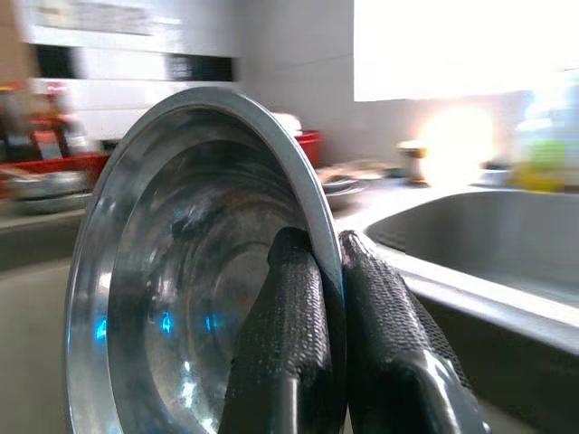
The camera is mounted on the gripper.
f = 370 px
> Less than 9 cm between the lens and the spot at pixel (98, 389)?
nope
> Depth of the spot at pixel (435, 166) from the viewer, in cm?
81.1 cm
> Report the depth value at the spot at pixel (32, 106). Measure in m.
1.064 m
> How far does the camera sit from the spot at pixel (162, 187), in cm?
17.0 cm
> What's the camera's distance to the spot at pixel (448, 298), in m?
0.337 m
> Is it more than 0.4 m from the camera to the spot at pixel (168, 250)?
nope
